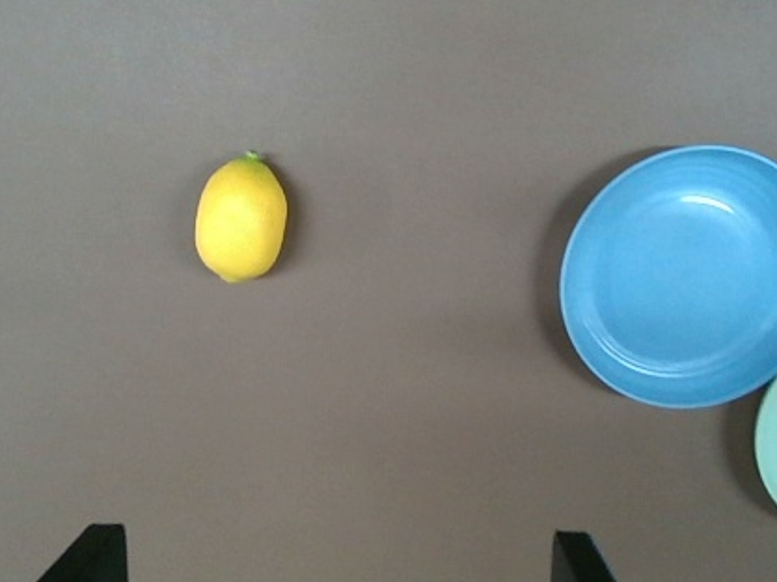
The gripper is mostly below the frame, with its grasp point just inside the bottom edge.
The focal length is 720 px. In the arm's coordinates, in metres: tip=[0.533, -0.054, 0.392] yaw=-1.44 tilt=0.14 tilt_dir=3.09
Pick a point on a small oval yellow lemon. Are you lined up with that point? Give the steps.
Small oval yellow lemon: pixel (241, 217)
Where the gripper would land: (385, 260)
Gap right in the image ≈ -0.095 m
Gap up in the image ≈ 0.041 m
Image right, in the arm's axes = (cos(yaw), sin(yaw)) = (cos(-1.44), sin(-1.44)) = (0.130, -0.991)
Image up, in the arm's axes = (-sin(yaw), cos(yaw)) = (0.991, 0.130)
Move = gap right × image right + gap up × image up = -0.095 × (0.130, -0.991) + 0.041 × (0.991, 0.130) = (0.028, 0.099) m
Target = tip + move = (0.533, -0.054) + (0.028, 0.099) = (0.561, 0.045) m
Distance to move = √(0.028² + 0.099²) = 0.103 m
Lined up (within 0.02 m)? 0.103 ≥ 0.02, so no
